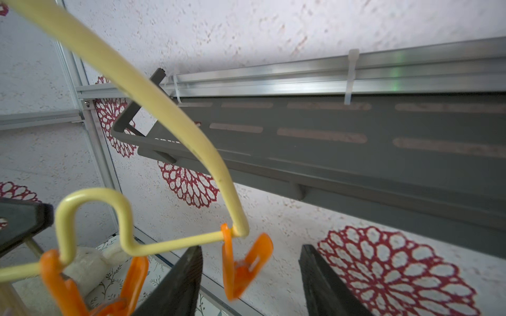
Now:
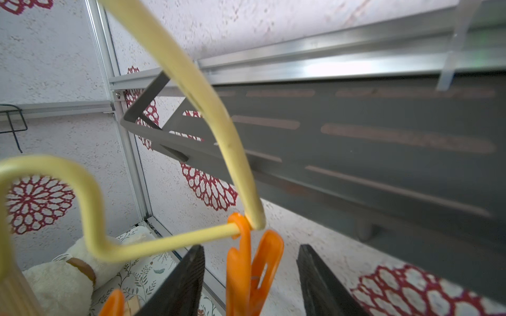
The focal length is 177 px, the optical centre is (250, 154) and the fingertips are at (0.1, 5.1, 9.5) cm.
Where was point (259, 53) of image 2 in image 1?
[230, 74]
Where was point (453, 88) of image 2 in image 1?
[355, 103]
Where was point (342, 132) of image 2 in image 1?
[291, 134]
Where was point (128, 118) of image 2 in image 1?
[116, 129]
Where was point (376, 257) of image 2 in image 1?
[327, 224]
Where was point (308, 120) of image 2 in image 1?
[269, 125]
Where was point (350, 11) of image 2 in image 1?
[294, 46]
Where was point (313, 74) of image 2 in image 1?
[271, 91]
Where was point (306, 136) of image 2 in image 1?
[267, 137]
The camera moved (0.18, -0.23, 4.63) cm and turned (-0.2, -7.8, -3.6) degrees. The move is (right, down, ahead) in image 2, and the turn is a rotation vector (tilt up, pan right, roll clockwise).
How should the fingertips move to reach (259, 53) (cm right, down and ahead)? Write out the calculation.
Same point in image 1: (230, 74)
Lens distortion: small
Without the rotation = (230, 74) rotated by (0.2, 7.8, 3.6) degrees = (259, 73)
Disparity in y = 73 − 53 = 20 px
Pixels from centre = 73 − 154 = -81 px
Depth = (focal length × move down − pixels from centre × move ahead) / disparity = (177 × (-0.23) − (-81) × 4.63) / 20 = (-40.71 − (-375.03)) / 20 = 334.32 / 20 = 16.7 cm
Right of the camera ≈ 0.8 cm
Down from the camera ≈ -8.9 cm
From the fingertips = (right, down, depth) − fingertips = (0.8, -8.9, 16.7) − (0.1, 5.1, 9.5) = (0.7, -14.0, 7.2) cm
Between the fingers? no
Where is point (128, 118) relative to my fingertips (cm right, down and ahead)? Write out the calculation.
Same point in image 1: (116, 129)
Lens distortion: small
Without the rotation = (116, 129) rotated by (0.2, 7.8, 3.6) degrees = (152, 124)
Disparity in x = 152 − 128 = 24 px
Pixels from centre = 152 − 250 = -98 px
Depth = (focal length × move right − pixels from centre × move ahead) / disparity = (177 × 0.18 − (-98) × 4.63) / 24 = (31.86 − (-453.74)) / 24 = 485.6 / 24 = 20.2 cm
Right of the camera ≈ -14.0 cm
Down from the camera ≈ -3.9 cm
From the fingertips = (right, down, depth) − fingertips = (-14.0, -3.9, 20.2) − (0.1, 5.1, 9.5) = (-14.1, -9.0, 10.7) cm
Between the fingers? no
